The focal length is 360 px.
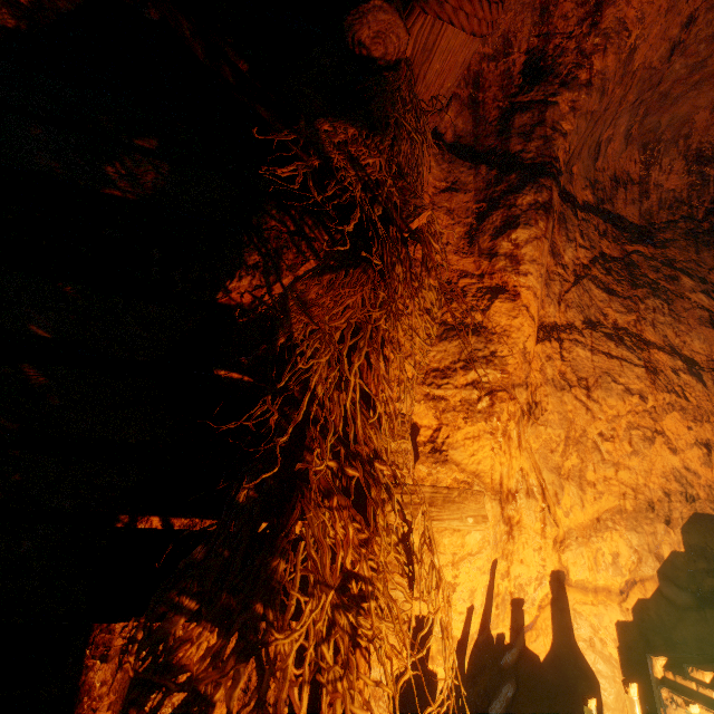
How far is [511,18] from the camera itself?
82.4 inches

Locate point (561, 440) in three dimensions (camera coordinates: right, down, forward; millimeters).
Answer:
(1278, 519, 2229)

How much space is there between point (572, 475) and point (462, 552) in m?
0.97

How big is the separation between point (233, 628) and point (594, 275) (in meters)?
2.95

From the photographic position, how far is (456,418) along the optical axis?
1874mm

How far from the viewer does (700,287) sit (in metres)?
2.71

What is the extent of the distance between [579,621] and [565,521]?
522 mm

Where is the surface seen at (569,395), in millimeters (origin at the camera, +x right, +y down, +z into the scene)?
(1370, 248, 2301)

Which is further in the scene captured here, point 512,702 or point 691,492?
point 691,492

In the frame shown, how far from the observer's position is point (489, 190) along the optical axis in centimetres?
219

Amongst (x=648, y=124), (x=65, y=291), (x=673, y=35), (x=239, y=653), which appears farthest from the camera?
(x=648, y=124)

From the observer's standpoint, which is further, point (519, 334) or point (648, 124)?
point (648, 124)

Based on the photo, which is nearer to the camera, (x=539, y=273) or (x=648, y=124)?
(x=539, y=273)

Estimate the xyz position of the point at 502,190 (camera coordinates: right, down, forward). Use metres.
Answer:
(0.88, -1.00, 2.15)

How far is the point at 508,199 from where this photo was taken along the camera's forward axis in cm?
212

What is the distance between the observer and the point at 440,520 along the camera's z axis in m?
1.45

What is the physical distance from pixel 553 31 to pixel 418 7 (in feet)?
3.44

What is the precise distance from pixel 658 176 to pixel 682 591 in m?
3.08

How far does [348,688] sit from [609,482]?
7.10 feet

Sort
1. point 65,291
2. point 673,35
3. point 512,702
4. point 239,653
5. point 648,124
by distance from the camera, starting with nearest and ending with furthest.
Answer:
1. point 239,653
2. point 65,291
3. point 512,702
4. point 673,35
5. point 648,124

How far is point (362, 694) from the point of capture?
843 mm

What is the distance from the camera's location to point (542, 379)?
87.4 inches

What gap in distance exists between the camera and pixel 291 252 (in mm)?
1942
